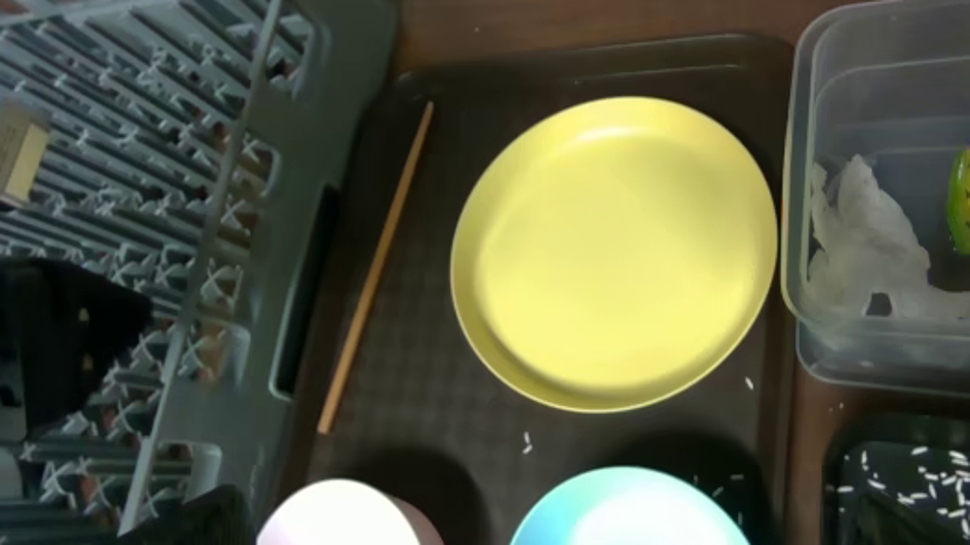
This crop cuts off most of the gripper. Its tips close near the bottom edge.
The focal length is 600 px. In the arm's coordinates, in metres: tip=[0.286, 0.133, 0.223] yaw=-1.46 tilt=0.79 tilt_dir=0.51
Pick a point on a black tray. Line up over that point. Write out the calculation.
Black tray: at (433, 423)
Where the gripper would land: (707, 515)
Offset right in the picture ≈ -0.160 m
Offset up in the picture ≈ 0.051 m
Picture right, in the arm's axes = (cos(yaw), sin(yaw)) = (cos(-1.46), sin(-1.46)) = (0.111, -0.994)
Picture up, in the arm's axes = (-sin(yaw), cos(yaw)) = (0.994, 0.111)
Move = offset right * picture right + offset up * picture up = -0.160 * (0.111, -0.994) + 0.051 * (0.994, 0.111) = (0.033, 0.165) m
Target = tip + move = (0.286, 0.133) + (0.033, 0.165) = (0.319, 0.298) m
Length of the move = sqrt(0.033^2 + 0.165^2) = 0.168 m
Lined up before moving (within 0.02 m)? 0.168 >= 0.02, so no
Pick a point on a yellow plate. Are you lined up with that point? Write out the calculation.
Yellow plate: at (614, 243)
Where the gripper would land: (707, 515)
Offset right in the picture ≈ -0.045 m
Offset up in the picture ≈ 0.151 m
Picture right, in the arm's axes = (cos(yaw), sin(yaw)) = (cos(-1.46), sin(-1.46)) = (0.111, -0.994)
Picture up, in the arm's axes = (-sin(yaw), cos(yaw)) = (0.994, 0.111)
Move = offset right * picture right + offset up * picture up = -0.045 * (0.111, -0.994) + 0.151 * (0.994, 0.111) = (0.145, 0.061) m
Target = tip + move = (0.286, 0.133) + (0.145, 0.061) = (0.431, 0.194) m
Length of the move = sqrt(0.145^2 + 0.061^2) = 0.157 m
Lined up (within 0.02 m)? 0.157 >= 0.02, so no
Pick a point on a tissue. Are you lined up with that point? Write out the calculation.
Tissue: at (870, 260)
Where the gripper would land: (707, 515)
Offset right in the picture ≈ 0.083 m
Offset up in the picture ≈ 0.115 m
Picture right, in the arm's axes = (cos(yaw), sin(yaw)) = (cos(-1.46), sin(-1.46)) = (0.111, -0.994)
Picture up, in the arm's axes = (-sin(yaw), cos(yaw)) = (0.994, 0.111)
Move = offset right * picture right + offset up * picture up = 0.083 * (0.111, -0.994) + 0.115 * (0.994, 0.111) = (0.124, -0.070) m
Target = tip + move = (0.286, 0.133) + (0.124, -0.070) = (0.410, 0.063) m
Length of the move = sqrt(0.124^2 + (-0.070)^2) = 0.142 m
Lined up (within 0.02 m)? 0.142 >= 0.02, so no
